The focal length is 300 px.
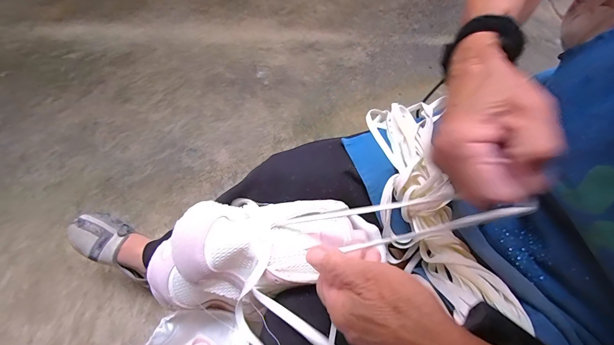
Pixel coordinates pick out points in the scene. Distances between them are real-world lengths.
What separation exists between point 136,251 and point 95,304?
8.50 inches

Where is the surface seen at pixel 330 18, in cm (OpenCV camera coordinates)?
(9.3, -60.3, 117.2)

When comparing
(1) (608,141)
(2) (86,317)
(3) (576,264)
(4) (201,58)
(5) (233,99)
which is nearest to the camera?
(1) (608,141)

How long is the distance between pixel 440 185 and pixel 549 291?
0.411 ft

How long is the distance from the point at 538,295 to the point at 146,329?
26.51 inches

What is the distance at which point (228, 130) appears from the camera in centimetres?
87.4

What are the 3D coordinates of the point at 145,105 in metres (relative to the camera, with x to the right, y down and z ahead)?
(-0.504, -0.210, 0.937)

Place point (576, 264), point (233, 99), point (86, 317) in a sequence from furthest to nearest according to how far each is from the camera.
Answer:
point (233, 99) → point (86, 317) → point (576, 264)

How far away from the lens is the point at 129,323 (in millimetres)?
617

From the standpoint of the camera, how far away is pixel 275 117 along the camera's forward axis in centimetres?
89.6

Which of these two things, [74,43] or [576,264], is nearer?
[576,264]

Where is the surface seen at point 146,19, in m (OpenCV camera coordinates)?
(-0.635, -0.607, 1.192)

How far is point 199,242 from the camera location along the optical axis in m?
0.271

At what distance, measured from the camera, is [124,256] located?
55.1 cm

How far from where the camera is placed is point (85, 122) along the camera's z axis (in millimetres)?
924

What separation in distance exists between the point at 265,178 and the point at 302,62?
2.512ft

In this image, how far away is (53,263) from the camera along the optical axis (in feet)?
2.290

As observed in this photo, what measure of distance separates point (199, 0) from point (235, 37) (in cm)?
31.5

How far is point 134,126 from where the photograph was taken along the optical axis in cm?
89.7

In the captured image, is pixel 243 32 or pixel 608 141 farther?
pixel 243 32

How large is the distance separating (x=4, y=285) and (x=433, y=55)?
132.9 centimetres

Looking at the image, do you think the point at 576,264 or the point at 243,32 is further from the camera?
the point at 243,32

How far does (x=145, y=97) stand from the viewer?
0.957m
